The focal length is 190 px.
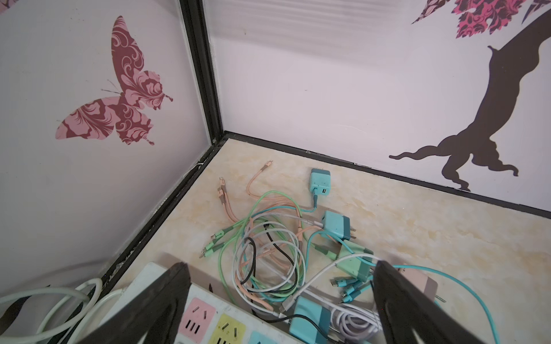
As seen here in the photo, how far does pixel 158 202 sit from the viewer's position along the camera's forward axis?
42.2 centimetres

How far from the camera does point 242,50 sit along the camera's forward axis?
0.413 m

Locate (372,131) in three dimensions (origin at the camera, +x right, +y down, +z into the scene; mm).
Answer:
(217, -70, 448)

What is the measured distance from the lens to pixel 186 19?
36.7 centimetres

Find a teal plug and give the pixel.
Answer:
(300, 329)

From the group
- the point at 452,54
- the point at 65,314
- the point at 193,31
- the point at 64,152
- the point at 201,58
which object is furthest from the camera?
the point at 201,58

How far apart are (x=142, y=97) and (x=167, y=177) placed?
0.553 feet

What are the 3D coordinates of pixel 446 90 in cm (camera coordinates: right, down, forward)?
(31.6, -13.0, 36.2)

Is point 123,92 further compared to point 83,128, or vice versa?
point 123,92

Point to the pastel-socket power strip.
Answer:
[206,320]

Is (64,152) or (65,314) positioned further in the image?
(65,314)

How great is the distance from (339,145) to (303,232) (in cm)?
24.2

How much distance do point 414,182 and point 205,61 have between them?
542 millimetres

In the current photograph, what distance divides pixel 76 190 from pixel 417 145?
0.627 metres

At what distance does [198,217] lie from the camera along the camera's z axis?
1.162ft

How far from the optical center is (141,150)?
0.353m

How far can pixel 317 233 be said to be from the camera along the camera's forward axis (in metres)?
0.317

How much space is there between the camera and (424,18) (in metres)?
0.310

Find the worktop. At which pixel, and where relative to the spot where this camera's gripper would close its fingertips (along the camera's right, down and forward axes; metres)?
(417, 214), offset (0.278, 0.044, 0.290)

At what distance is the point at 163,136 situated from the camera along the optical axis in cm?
39.3
